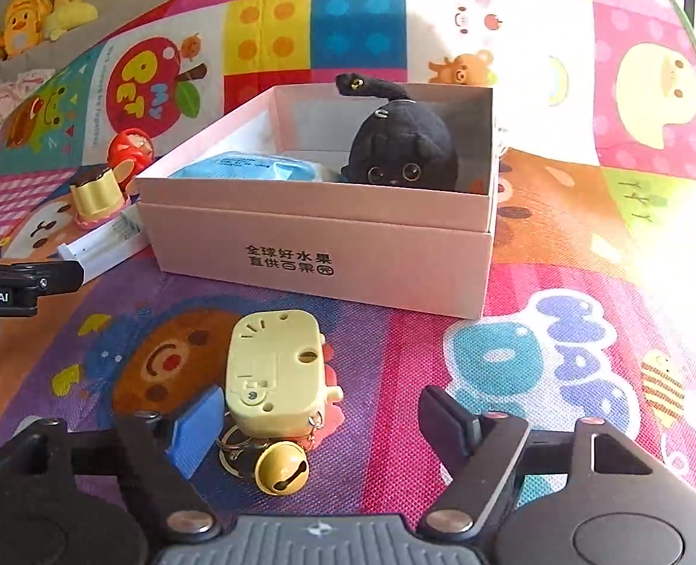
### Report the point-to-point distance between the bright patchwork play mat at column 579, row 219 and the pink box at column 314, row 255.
Roughly 20.7 cm.

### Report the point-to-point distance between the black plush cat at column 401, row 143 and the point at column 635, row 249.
Roughly 20.3 cm.

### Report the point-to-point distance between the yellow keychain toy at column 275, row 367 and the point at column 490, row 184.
Roughly 12.2 cm.

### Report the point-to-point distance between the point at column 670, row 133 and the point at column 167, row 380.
Roughly 52.2 cm.

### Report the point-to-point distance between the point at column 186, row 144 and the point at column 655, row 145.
Roughly 45.6 cm.

